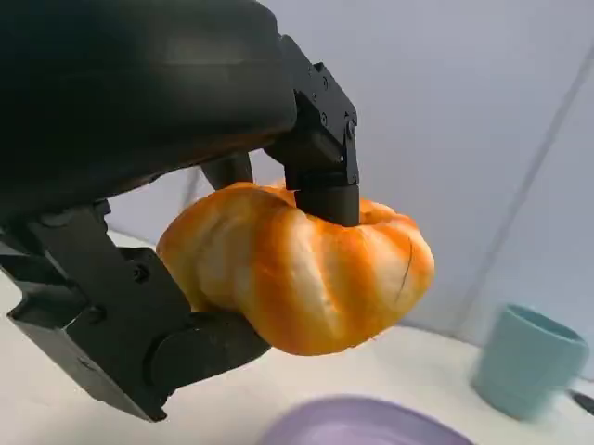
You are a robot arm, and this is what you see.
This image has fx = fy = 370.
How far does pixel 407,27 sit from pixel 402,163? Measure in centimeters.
roughly 15.7 centimeters
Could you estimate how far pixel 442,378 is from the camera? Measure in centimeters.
roughly 42.6 centimeters
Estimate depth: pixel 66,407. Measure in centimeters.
roughly 21.9 centimeters
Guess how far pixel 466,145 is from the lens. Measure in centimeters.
roughly 45.0 centimeters
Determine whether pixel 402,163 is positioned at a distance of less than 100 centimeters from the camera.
yes
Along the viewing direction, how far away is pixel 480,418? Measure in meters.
roughly 0.368 meters
